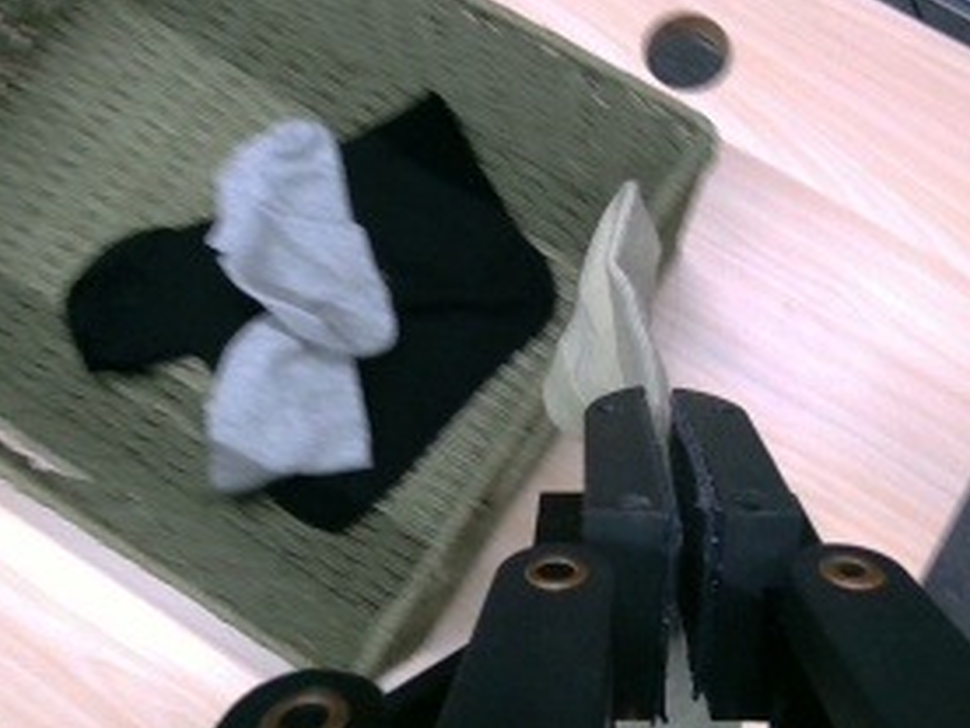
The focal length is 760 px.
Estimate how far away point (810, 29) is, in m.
0.431
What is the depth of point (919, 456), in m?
0.397
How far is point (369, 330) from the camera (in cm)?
38.6
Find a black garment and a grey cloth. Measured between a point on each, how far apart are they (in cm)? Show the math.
Black garment: pixel (460, 264), depth: about 39.8 cm
Grey cloth: pixel (285, 407), depth: about 37.2 cm
Offset in the image plane: about 11.1 cm
Depth offset = 39.8 - 37.2 = 2.6 cm
Distance = sqrt(offset in the image plane^2 + depth offset^2) = sqrt(11.1^2 + 2.6^2) = 11.4 cm
